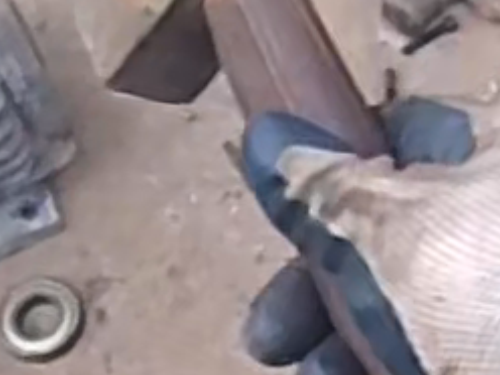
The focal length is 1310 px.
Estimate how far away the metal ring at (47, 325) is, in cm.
93.5
